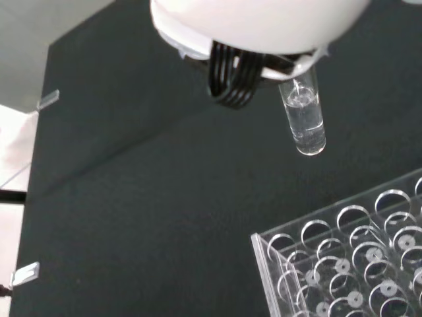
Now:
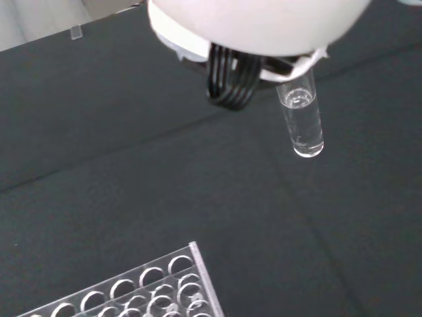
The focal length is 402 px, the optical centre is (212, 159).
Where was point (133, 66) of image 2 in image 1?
out of view
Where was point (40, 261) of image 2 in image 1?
[357, 135]
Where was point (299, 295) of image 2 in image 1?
out of view
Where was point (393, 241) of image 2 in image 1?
out of view
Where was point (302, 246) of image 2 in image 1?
out of view
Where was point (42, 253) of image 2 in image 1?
[356, 126]
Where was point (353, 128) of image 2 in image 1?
out of view
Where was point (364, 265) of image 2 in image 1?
out of view
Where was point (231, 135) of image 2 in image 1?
out of view
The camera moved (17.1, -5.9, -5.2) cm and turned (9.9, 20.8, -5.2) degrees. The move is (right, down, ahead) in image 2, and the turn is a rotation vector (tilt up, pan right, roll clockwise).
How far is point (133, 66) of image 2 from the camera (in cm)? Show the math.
In image 1: out of view, so can't triangulate
Depth: about 62.2 cm
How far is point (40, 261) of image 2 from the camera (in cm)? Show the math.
In image 1: (357, 135)
Lens distortion: small
Corrected for the turn = (357, 135) rotated by (-9.9, -20.8, 5.2) degrees = (204, 211)
Parallax in x = 204 - 40 = 164 px
Pixels from centre = 204 - 212 = -8 px
Depth = (focal length * move right - pixels from centre * move ahead) / parallax = (402 * 17.1 - (-8) * (-5.2)) / 164 = (6874.2 - 41.6) / 164 = 6832.6 / 164 = 41.7 cm
